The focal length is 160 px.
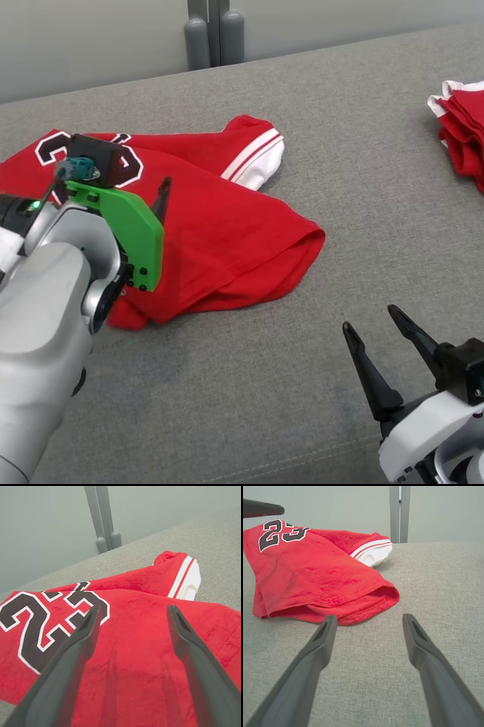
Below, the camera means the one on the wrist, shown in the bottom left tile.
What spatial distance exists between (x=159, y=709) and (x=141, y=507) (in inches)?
26.56

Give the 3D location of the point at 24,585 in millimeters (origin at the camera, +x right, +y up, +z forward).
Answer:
(-210, 47, 364)

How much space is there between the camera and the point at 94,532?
23.79 inches

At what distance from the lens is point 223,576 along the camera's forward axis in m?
0.282

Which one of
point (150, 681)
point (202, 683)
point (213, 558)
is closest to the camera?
point (202, 683)

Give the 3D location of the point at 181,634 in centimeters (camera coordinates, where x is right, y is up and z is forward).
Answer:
(2.9, -1.3, 7.7)

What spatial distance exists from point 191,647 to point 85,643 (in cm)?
4.8

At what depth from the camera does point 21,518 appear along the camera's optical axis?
0.474 meters

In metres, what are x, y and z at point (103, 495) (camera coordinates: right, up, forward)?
(-0.056, 0.372, 0.530)

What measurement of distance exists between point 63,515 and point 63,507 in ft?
0.088

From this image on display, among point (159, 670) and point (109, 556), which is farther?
point (109, 556)

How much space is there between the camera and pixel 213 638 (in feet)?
0.649

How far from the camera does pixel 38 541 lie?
21.37 inches

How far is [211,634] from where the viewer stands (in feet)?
0.654

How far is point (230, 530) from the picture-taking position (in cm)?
36.9

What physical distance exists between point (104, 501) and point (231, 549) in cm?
43.6

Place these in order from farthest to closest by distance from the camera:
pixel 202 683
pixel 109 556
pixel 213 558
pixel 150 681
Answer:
1. pixel 109 556
2. pixel 213 558
3. pixel 150 681
4. pixel 202 683

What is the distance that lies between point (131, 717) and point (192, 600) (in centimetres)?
16.8

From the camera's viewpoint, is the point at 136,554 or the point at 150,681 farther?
the point at 136,554

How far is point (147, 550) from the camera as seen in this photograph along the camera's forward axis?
1.175 feet

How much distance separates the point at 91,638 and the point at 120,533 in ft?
2.159

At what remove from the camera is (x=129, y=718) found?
0.147m

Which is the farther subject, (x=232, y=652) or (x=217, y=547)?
(x=217, y=547)
